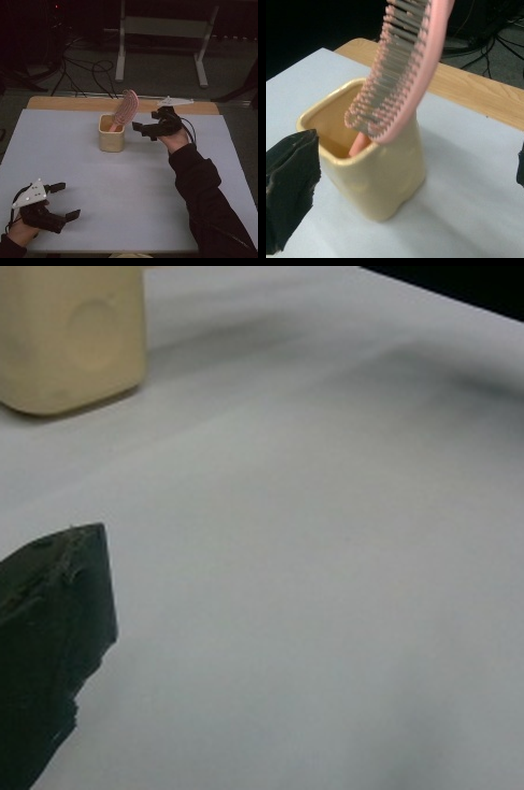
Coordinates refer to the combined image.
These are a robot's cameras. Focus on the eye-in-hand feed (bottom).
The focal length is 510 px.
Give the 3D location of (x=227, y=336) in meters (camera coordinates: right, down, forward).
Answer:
(-0.025, -0.145, 0.387)

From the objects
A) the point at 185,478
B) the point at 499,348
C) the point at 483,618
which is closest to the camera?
the point at 483,618

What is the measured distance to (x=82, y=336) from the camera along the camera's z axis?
0.255 metres

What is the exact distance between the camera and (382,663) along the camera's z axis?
0.177 m

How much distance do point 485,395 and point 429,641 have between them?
0.819 feet

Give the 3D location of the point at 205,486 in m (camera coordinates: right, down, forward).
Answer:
(-0.026, -0.020, 0.245)

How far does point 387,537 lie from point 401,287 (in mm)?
436

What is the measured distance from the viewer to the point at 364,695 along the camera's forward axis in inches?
6.58

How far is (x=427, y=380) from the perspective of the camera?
0.369 meters

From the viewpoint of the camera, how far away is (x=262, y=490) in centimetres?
24.7

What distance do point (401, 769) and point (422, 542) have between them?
0.109m

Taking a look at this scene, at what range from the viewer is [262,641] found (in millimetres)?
180

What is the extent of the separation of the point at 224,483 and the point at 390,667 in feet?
0.391

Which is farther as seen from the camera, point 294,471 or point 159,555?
point 294,471

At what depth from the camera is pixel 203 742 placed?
151mm

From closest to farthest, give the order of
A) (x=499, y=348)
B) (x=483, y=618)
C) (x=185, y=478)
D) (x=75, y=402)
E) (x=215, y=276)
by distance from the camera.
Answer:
(x=483, y=618)
(x=185, y=478)
(x=75, y=402)
(x=499, y=348)
(x=215, y=276)

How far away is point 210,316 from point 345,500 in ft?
0.806

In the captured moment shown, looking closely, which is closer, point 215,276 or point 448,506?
point 448,506

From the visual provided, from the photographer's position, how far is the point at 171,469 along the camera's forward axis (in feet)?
0.827

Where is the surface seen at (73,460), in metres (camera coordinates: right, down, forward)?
(-0.089, -0.032, 0.250)

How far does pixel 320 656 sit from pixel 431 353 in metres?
0.330

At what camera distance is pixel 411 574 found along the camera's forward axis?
0.212m

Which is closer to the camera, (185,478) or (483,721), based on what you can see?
(483,721)
